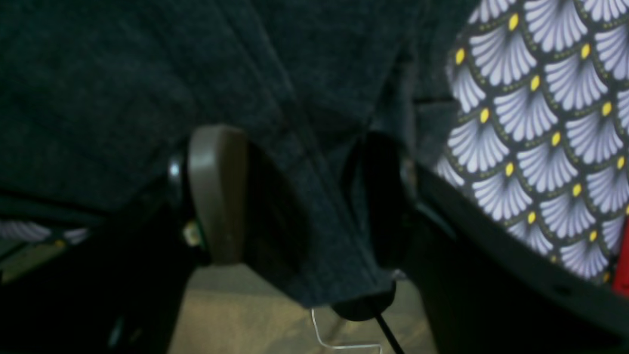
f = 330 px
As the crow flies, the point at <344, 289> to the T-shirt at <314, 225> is 1.1 inches.
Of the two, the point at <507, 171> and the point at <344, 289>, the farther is the point at <507, 171>.
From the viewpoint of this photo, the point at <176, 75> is 4.1 inches away.
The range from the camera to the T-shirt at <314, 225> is 4.4 inches.
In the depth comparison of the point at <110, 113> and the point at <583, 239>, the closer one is the point at <110, 113>.
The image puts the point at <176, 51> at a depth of 3.9 inches.
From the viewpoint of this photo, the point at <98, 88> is 4.0 inches away.
